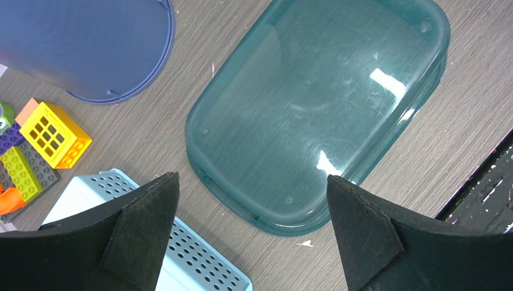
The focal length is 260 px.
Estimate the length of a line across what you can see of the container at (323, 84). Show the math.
True size ~ 23.6 cm
Edge pixels: (244, 37), (387, 149)
Apparent size = sqrt((387 - 244)**2 + (149 - 37)**2) = 182 px
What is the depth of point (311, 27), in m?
0.289
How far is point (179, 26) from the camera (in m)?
0.427
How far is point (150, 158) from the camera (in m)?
0.416
